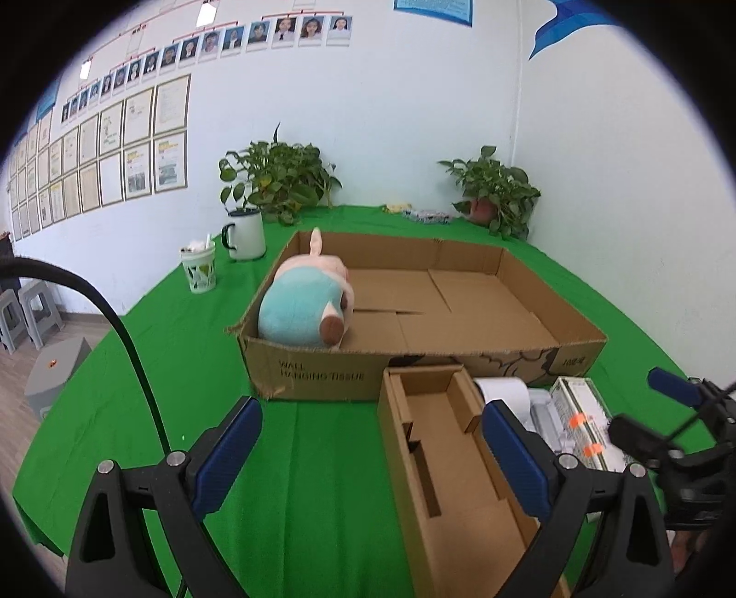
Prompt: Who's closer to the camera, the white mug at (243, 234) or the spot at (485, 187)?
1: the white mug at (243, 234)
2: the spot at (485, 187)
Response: 1

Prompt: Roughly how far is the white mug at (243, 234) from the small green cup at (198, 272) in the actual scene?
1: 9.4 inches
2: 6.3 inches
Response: 2

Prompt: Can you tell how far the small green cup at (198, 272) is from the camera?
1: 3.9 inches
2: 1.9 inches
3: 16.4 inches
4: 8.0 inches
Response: 3

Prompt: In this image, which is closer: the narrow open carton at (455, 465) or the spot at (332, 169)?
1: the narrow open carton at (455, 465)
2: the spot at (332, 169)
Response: 1

